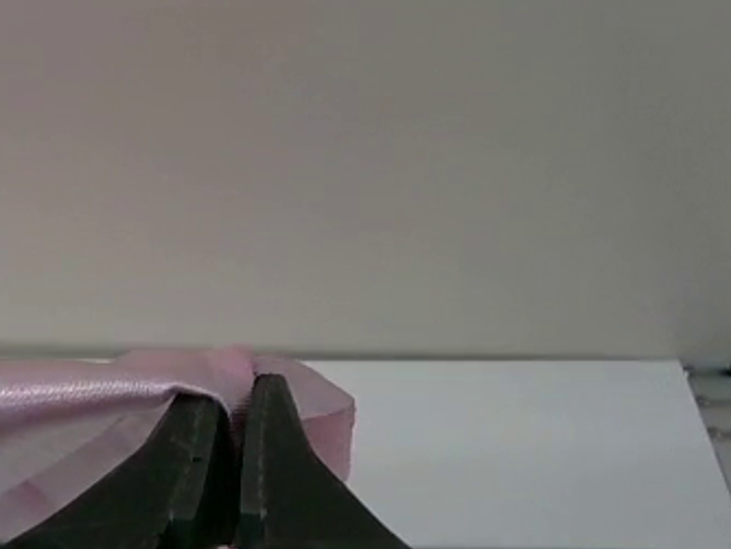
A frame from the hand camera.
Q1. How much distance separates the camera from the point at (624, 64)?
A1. 48.0 cm.

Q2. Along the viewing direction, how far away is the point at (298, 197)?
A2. 54.4 cm.

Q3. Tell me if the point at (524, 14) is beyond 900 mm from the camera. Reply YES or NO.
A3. NO.

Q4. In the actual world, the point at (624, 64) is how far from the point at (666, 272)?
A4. 20.5 cm.

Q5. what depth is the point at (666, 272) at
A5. 63.6 cm.

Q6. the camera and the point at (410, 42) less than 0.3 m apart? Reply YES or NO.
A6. NO.

